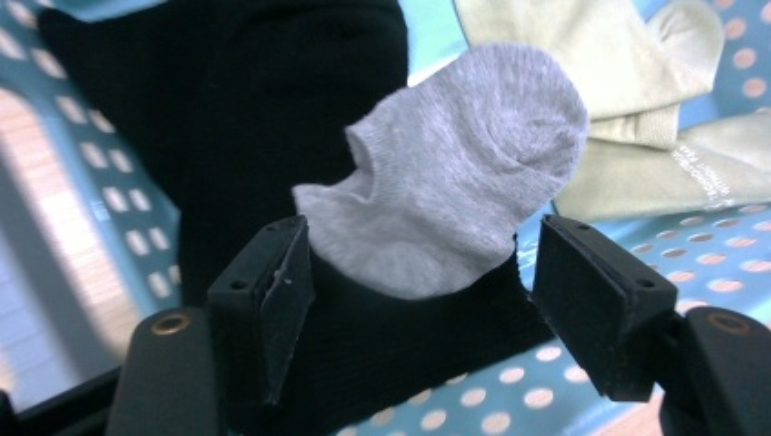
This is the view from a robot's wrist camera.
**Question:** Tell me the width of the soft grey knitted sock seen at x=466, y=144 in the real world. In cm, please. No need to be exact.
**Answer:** approximately 8 centimeters

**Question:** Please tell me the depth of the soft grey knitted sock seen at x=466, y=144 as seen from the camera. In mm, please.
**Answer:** approximately 172 millimeters

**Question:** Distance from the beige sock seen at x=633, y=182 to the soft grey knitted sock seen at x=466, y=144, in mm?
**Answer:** approximately 81 millimeters

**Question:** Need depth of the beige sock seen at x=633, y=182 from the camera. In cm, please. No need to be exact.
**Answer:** approximately 18 centimeters

